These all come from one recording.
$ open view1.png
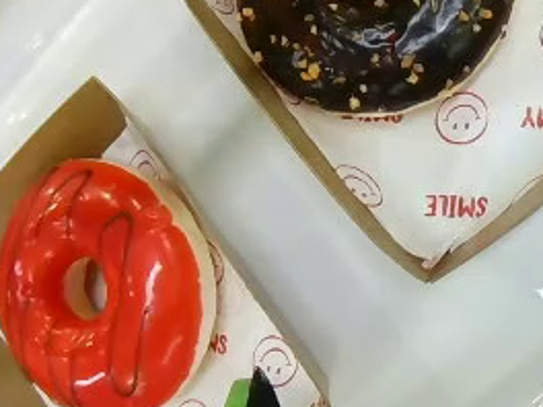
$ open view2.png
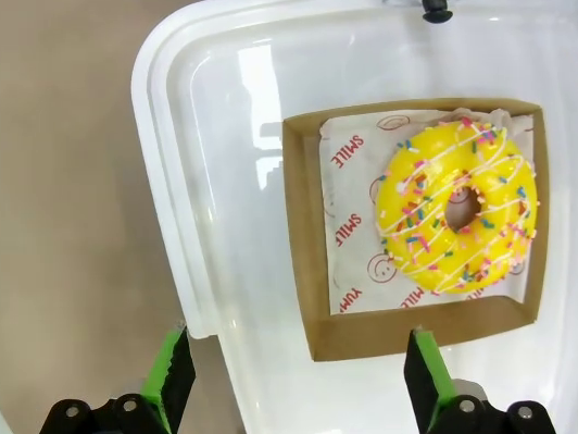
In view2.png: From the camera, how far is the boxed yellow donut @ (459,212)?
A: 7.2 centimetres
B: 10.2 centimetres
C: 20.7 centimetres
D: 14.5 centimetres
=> C
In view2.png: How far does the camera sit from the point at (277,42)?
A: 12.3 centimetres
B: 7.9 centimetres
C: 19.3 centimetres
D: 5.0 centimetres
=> C
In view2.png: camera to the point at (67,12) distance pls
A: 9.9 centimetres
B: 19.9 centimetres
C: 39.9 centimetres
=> B
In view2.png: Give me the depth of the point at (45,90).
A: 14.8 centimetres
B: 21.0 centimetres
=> B
